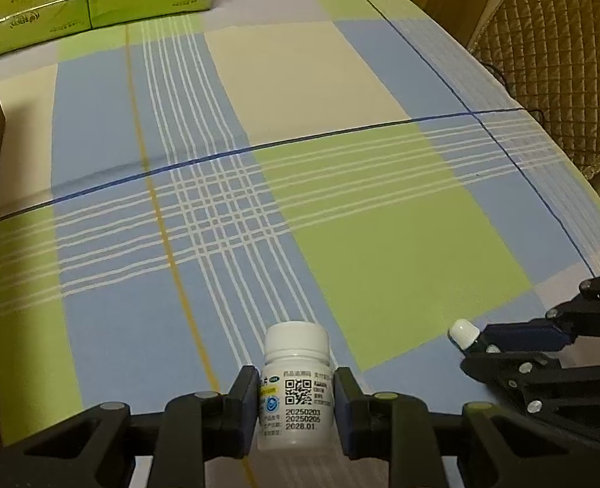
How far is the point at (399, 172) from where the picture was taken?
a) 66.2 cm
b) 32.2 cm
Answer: b)
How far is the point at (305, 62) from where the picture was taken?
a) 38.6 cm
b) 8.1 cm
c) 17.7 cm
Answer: a)
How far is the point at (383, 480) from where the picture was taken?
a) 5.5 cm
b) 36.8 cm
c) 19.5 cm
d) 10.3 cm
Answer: c)
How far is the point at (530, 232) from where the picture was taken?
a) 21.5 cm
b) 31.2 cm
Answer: b)
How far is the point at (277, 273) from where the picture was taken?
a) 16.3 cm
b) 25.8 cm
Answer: b)
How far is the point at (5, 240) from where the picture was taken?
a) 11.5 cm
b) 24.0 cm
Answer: b)
